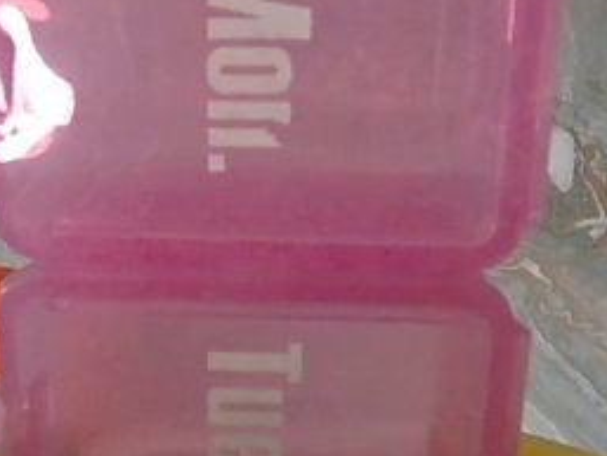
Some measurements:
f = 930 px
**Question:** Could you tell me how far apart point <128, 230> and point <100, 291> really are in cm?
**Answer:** 0.5 centimetres.

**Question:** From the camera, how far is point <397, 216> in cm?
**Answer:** 6.9 centimetres.

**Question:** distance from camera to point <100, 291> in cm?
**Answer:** 6.8 centimetres.

